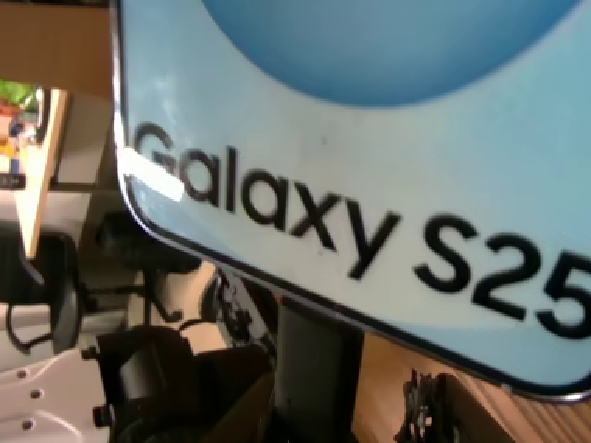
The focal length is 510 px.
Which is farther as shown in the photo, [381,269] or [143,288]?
[143,288]

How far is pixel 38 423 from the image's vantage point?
12.53 inches

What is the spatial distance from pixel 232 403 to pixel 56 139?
66.98 inches

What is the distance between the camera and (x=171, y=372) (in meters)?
0.368

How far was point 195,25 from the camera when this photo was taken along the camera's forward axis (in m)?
0.062

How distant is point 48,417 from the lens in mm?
322

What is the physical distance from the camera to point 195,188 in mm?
69

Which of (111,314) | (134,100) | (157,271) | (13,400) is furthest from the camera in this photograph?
(111,314)

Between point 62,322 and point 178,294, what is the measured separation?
1.693 ft

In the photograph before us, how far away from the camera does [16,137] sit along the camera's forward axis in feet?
6.696

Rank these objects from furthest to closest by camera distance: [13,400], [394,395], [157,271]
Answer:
[157,271], [394,395], [13,400]

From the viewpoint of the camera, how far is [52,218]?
253.8 cm

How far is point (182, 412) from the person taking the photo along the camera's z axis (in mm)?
354

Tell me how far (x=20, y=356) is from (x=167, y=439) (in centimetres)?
306.6

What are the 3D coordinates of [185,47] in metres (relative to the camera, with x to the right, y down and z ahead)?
(-0.013, -0.021, 0.064)

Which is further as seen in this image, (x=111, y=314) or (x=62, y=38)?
(x=111, y=314)

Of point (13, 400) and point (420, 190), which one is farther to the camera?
point (13, 400)

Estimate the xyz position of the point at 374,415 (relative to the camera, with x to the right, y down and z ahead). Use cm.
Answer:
(6.0, 14.5, 37.5)

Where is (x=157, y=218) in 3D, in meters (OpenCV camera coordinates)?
(-0.019, 0.000, 0.075)

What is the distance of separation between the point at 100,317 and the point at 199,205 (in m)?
2.958

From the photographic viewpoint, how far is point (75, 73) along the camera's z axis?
2.459 feet

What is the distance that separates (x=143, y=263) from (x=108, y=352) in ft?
6.698

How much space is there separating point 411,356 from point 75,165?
2.312 meters
